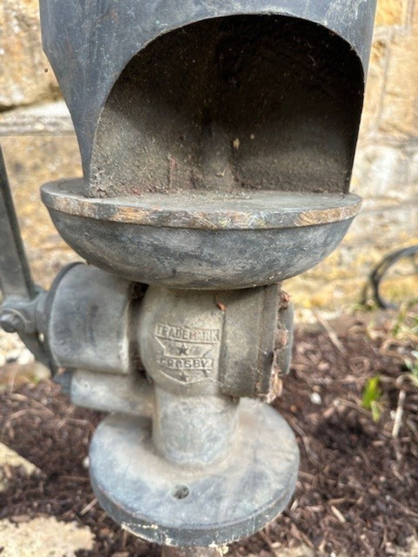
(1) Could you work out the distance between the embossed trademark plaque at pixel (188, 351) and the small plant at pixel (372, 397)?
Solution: 230 millimetres
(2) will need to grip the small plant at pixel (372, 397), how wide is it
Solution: 16 millimetres
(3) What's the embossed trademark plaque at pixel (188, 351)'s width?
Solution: 38 millimetres
